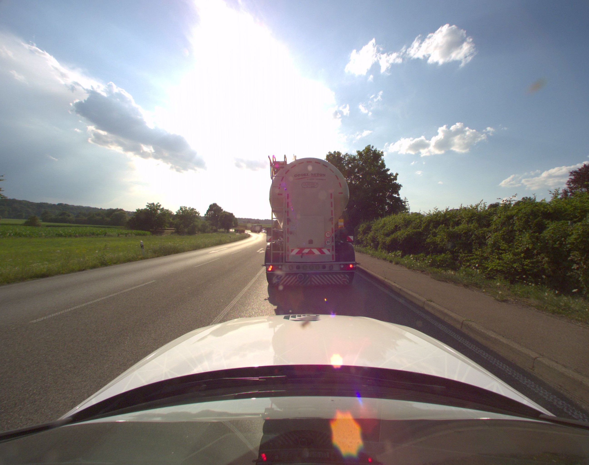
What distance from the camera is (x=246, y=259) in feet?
41.0

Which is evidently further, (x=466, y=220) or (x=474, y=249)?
(x=466, y=220)

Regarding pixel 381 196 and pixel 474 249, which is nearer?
pixel 474 249

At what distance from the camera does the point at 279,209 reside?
687 cm

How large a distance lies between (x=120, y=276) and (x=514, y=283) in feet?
37.4

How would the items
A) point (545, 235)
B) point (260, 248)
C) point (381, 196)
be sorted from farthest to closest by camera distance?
point (381, 196), point (260, 248), point (545, 235)

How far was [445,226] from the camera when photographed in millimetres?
9061

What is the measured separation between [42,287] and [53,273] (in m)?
2.50

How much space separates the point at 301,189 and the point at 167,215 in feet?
272

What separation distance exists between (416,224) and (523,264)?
5273mm

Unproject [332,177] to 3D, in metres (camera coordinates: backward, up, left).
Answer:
(-6.45, 1.56, -0.99)

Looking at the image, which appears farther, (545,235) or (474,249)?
(474,249)

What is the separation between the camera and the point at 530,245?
16.6 feet

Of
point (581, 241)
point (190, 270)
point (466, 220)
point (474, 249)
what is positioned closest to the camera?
point (581, 241)

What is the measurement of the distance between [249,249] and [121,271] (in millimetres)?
10872

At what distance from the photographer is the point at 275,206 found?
22.0ft

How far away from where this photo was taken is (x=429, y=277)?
668 cm

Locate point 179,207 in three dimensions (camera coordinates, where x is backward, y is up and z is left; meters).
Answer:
(-75.03, 7.89, 40.46)

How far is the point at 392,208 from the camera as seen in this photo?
25198 mm

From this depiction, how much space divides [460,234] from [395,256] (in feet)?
12.9

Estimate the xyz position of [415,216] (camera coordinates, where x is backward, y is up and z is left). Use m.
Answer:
(-11.93, 0.79, -6.35)

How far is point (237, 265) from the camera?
410 inches

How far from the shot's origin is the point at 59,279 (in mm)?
7349
